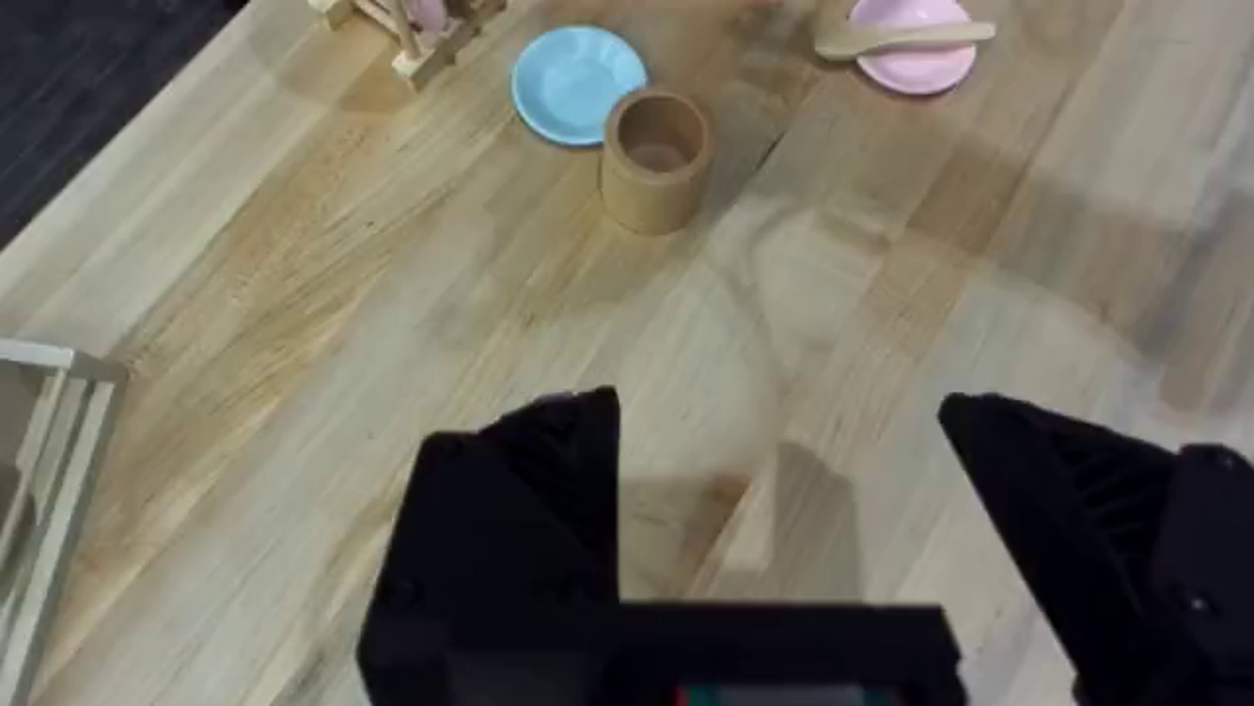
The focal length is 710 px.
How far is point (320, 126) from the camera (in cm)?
41.3
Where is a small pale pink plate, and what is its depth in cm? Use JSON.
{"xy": [912, 71], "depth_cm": 43.2}
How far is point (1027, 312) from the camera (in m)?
0.401
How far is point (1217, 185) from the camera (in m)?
0.427
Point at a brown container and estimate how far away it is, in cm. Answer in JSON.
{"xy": [659, 150], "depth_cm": 39.8}
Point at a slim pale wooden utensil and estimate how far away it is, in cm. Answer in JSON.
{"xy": [847, 40], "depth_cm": 42.3}
